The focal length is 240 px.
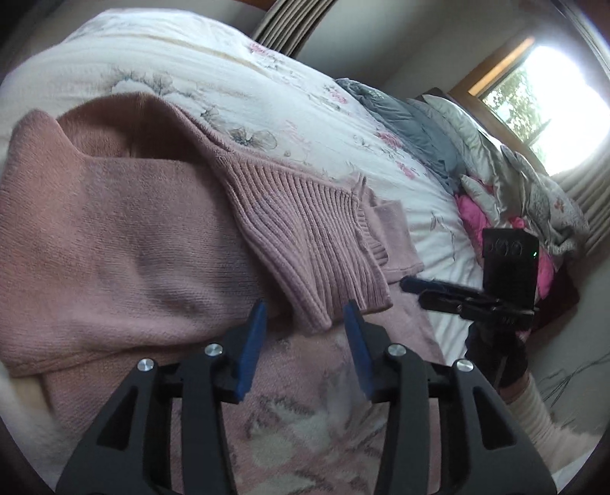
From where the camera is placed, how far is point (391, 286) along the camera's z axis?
0.991 ft

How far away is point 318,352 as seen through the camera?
0.159m

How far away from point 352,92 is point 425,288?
1.084m

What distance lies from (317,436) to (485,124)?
6.163 ft

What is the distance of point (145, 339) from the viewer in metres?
0.087

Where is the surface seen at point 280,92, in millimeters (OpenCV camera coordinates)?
(-58, -330, 405)

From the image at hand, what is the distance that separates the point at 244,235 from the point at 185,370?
0.108 metres

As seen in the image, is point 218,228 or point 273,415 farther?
point 218,228

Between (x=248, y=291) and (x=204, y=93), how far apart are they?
0.263 metres

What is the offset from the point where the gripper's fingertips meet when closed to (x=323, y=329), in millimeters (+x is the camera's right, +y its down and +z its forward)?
(11, 22, 28)

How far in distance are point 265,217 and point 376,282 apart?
13.2cm

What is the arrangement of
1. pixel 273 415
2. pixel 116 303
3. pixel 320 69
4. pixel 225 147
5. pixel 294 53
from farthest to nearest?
1. pixel 320 69
2. pixel 294 53
3. pixel 225 147
4. pixel 273 415
5. pixel 116 303

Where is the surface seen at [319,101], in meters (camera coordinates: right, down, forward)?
(0.033, -0.426, 0.572)

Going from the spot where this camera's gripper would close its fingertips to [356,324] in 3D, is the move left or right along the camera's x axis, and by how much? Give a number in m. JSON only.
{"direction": "right", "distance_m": 0.023}

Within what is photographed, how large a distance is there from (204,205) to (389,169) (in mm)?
504

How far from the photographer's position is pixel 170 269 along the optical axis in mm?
116

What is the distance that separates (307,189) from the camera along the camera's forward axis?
21.4cm

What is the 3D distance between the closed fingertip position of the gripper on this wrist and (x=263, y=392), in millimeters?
56

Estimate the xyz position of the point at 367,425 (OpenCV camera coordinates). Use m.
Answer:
(0.048, 0.140, 0.143)

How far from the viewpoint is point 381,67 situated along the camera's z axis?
1.503m

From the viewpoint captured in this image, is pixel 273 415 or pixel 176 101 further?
pixel 176 101

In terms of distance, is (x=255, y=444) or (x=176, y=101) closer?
(x=255, y=444)

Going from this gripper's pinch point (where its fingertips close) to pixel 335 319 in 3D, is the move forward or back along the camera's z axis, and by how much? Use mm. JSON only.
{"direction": "forward", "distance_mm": 52}

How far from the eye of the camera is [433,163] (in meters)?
0.891

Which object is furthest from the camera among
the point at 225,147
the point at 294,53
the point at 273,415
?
the point at 294,53

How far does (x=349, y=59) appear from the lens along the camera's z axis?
136.5 cm

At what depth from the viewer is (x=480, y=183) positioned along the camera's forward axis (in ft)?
2.719
